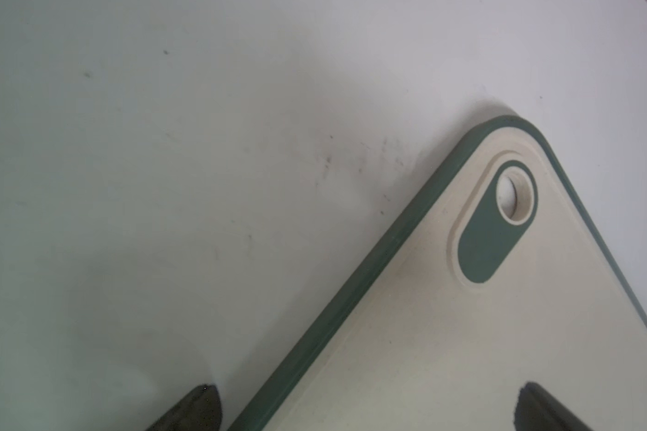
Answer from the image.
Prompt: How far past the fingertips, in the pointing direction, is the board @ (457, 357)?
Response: Roughly 27mm ahead of the tips.

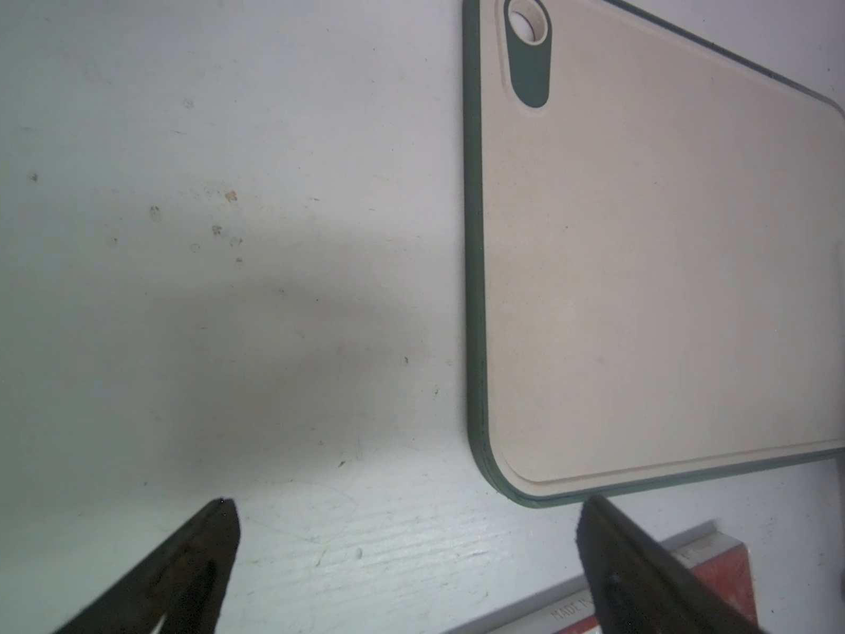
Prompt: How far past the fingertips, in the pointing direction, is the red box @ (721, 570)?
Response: Roughly 56mm ahead of the tips.

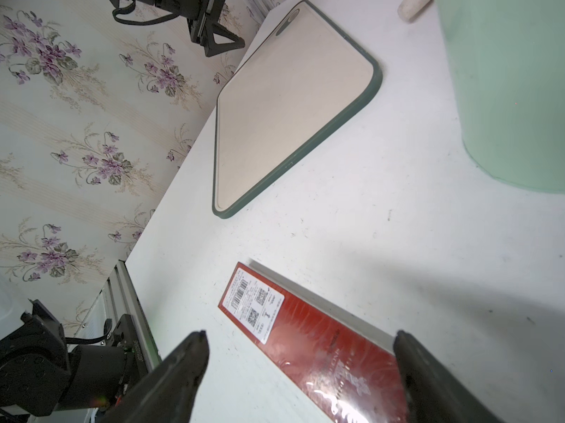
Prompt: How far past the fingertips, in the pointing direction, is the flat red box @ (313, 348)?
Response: Roughly 43mm ahead of the tips.

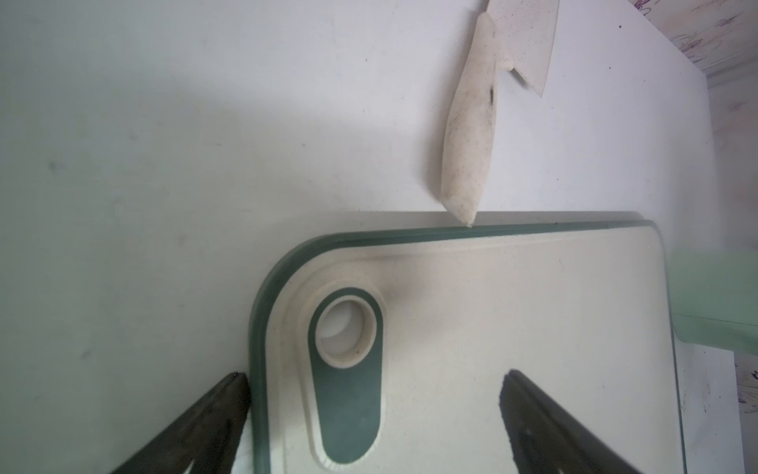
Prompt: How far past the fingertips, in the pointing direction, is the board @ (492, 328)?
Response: Roughly 44mm ahead of the tips.

